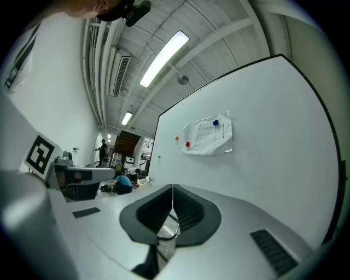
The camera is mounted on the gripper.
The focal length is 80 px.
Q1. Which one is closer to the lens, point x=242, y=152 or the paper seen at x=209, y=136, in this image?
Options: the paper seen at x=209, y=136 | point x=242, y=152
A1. point x=242, y=152

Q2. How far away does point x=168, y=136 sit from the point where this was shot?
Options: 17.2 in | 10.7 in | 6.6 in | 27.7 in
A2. 27.7 in

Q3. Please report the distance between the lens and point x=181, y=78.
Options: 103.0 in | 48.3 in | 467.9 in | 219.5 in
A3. 48.3 in

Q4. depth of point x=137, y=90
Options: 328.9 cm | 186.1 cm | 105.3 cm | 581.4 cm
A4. 186.1 cm

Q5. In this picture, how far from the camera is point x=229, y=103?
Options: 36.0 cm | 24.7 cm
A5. 36.0 cm

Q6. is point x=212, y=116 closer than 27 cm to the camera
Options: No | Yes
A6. No

